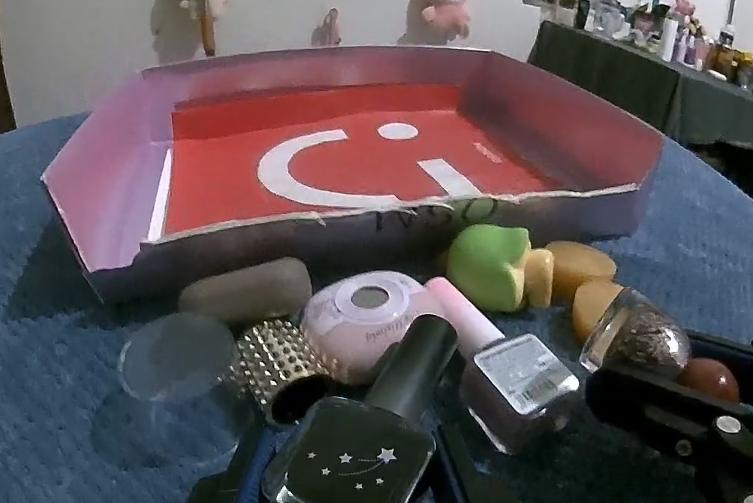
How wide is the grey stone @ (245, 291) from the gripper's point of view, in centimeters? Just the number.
1.9
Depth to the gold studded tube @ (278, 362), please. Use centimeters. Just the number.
14.8
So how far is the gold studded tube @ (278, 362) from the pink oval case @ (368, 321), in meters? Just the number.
0.034
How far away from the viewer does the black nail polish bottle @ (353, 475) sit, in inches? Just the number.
4.0
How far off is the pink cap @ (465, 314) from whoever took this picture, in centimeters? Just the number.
17.4
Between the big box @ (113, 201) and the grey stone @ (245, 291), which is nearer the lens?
grey stone
